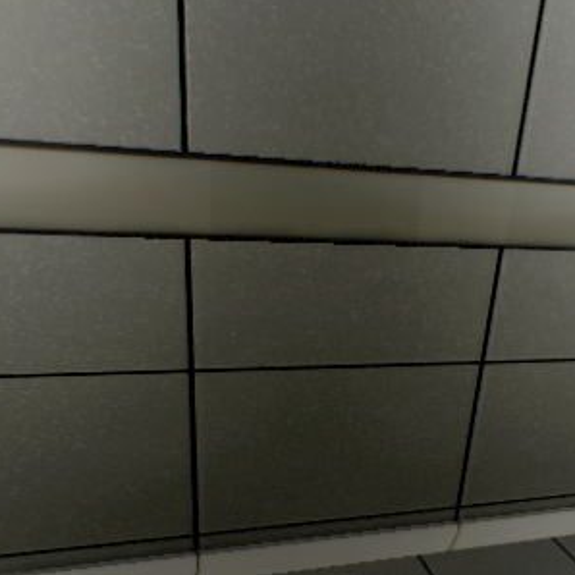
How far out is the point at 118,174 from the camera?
139 cm

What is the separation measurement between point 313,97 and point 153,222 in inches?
17.7

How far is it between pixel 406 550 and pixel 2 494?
1.15 metres

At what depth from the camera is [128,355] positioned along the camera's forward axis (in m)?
1.52

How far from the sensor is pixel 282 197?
4.81 feet

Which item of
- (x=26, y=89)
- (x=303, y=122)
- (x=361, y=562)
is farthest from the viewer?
(x=361, y=562)

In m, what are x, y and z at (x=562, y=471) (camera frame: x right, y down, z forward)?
(0.91, 0.61, 1.89)

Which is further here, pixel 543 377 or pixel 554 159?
pixel 543 377

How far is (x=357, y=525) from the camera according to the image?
1766 mm

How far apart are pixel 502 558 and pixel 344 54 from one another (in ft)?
4.93

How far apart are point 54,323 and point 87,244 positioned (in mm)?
197

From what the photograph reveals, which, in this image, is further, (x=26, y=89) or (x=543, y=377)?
(x=543, y=377)

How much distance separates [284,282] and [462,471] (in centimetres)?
83

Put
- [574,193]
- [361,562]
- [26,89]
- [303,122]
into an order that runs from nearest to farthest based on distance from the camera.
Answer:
[26,89] < [303,122] < [574,193] < [361,562]

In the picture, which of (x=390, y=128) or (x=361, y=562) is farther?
(x=361, y=562)

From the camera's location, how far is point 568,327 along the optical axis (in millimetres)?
1759

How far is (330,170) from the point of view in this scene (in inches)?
58.1

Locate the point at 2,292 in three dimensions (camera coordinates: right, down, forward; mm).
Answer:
(-609, 26, 1434)

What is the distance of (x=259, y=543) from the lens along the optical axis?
5.61 ft

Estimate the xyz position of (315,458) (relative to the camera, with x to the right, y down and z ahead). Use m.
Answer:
(0.08, 0.49, 1.68)

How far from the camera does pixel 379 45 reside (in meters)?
1.48

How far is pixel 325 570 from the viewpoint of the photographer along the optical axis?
1737mm

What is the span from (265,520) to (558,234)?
113cm
